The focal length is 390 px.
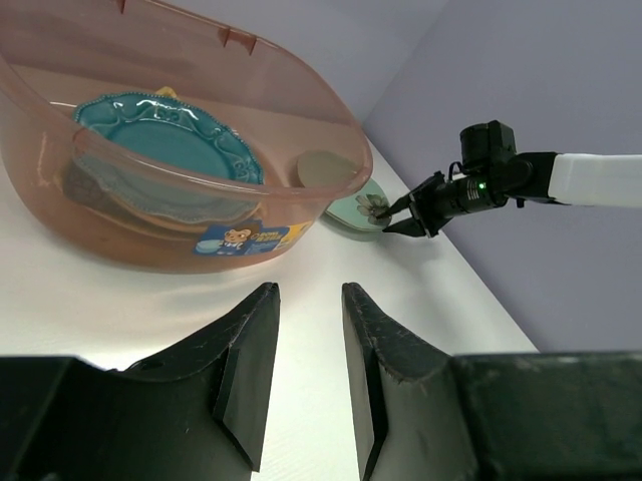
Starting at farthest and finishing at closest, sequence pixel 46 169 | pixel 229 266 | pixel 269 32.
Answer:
pixel 269 32
pixel 229 266
pixel 46 169

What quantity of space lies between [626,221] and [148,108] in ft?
2.343

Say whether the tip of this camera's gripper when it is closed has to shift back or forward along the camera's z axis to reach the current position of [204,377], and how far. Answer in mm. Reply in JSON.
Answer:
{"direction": "back", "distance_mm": 85}

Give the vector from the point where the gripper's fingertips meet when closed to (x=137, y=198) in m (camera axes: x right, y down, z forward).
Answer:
(-0.149, -0.056, 0.176)

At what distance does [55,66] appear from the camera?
1.568 ft

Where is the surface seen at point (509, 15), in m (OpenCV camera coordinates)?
(0.342, -0.427, 0.718)

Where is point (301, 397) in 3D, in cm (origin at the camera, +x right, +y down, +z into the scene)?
(-2.3, 15.6, 40.4)

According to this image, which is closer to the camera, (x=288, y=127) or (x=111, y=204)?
(x=111, y=204)

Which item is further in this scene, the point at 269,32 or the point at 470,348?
the point at 269,32

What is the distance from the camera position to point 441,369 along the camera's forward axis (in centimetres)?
3.8

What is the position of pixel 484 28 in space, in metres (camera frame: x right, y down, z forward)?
(0.310, -0.422, 0.752)

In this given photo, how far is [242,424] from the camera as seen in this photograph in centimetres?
9.0

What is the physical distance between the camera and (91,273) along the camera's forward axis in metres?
0.371

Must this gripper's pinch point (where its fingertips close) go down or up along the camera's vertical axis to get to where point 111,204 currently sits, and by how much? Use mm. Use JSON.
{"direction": "up", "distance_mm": 52}

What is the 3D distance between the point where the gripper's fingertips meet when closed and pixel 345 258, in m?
0.455

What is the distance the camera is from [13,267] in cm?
33.8

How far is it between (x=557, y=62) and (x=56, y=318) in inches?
31.93

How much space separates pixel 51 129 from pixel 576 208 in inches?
29.30

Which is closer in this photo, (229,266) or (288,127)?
(229,266)

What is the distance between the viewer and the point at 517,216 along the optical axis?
29.18 inches

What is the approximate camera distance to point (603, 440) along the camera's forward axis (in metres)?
0.030

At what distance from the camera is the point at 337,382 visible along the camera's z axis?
441mm

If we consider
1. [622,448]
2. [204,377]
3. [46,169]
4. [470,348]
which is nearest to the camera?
[622,448]

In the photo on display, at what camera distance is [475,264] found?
0.809 metres

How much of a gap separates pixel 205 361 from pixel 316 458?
345 millimetres

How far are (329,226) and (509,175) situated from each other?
0.271m

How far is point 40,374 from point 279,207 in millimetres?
347
